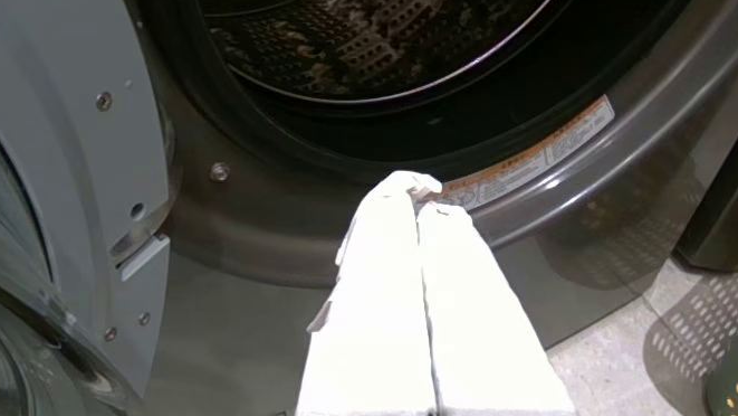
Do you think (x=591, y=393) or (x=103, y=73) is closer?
(x=103, y=73)

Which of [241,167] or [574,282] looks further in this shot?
[574,282]

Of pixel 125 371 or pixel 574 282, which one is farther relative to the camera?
pixel 574 282

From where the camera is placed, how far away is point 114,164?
305 millimetres

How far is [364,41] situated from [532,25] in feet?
0.753

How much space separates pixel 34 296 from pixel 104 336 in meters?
0.067

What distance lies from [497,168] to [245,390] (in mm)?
290

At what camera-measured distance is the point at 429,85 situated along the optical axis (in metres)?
0.647

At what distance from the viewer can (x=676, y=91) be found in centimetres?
63.9

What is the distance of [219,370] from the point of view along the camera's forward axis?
0.584 meters

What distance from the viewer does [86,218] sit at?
0.987 ft

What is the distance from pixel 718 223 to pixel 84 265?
81.9cm

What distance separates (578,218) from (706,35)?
18.5cm

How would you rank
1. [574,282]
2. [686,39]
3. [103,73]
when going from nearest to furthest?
1. [103,73]
2. [686,39]
3. [574,282]

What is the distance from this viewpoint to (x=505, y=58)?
26.00 inches

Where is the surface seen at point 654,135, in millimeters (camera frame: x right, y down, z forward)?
(249, -63, 647)

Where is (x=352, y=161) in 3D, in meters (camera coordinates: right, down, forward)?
(-0.013, -0.034, 0.536)

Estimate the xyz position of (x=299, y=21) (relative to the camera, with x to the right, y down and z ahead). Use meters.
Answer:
(-0.083, -0.220, 0.873)

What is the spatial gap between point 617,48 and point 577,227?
0.166m

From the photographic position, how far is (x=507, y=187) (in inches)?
24.59

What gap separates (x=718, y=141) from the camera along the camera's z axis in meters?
0.722

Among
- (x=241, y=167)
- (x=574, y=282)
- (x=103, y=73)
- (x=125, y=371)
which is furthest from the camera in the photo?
(x=574, y=282)

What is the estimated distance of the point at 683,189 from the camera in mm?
765
